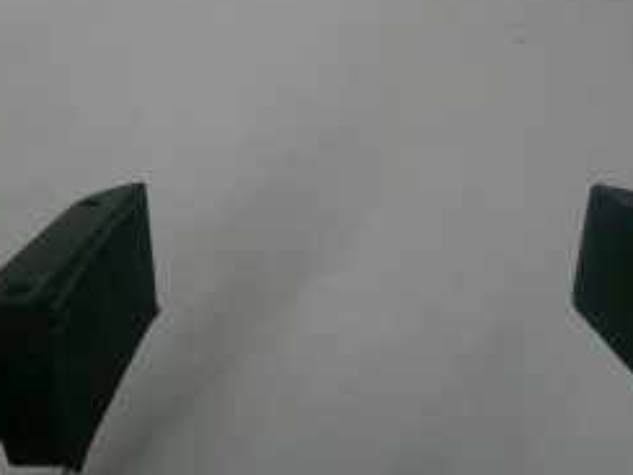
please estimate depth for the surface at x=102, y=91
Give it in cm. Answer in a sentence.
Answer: The camera sees the surface at x=102, y=91 at a depth of 16 centimeters.
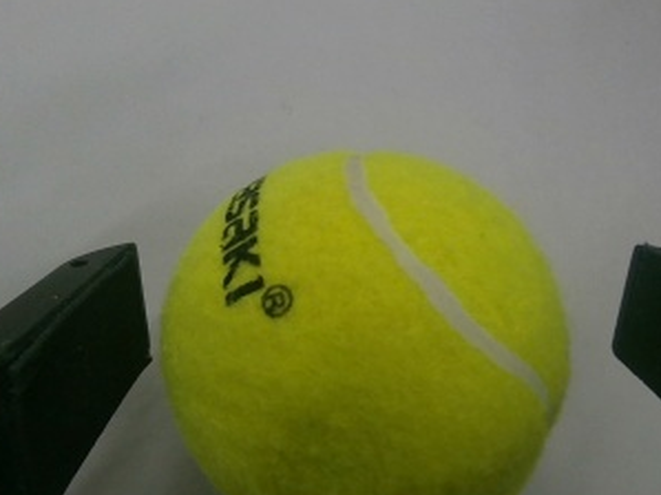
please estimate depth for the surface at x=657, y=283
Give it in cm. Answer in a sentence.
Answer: The camera sees the surface at x=657, y=283 at a depth of 8 centimeters.
